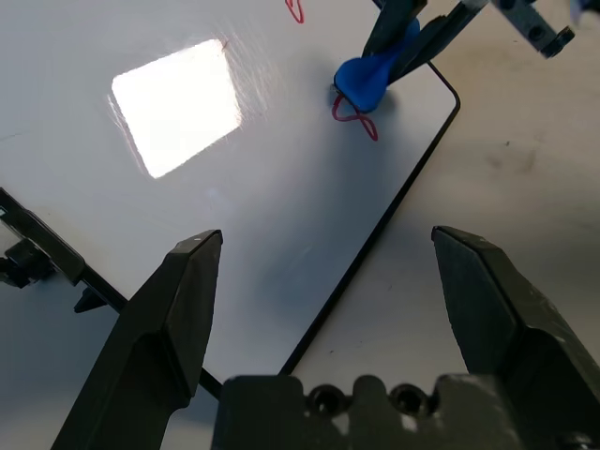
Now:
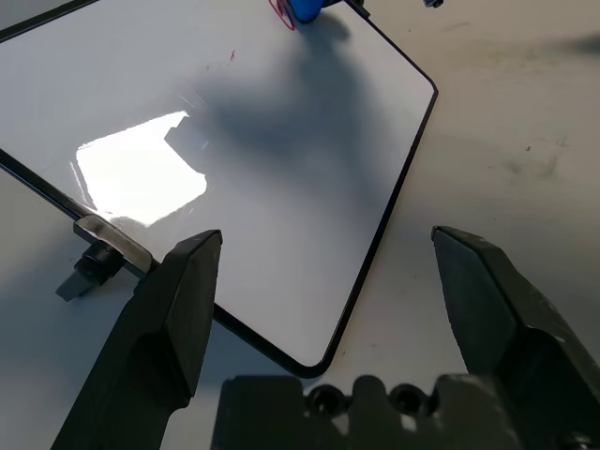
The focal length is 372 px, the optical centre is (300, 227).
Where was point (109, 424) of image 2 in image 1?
on the gripper
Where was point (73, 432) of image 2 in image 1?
on the gripper
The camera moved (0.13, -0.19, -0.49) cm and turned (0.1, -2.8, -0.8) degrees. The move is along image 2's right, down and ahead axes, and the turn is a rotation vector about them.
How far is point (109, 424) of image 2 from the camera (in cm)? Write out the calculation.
Match in image 1: it moves with the camera, so can't triangulate
Estimated depth ≈ 5.9 cm
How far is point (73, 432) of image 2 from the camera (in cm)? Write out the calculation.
Match in image 1: it moves with the camera, so can't triangulate
Estimated depth ≈ 5.6 cm
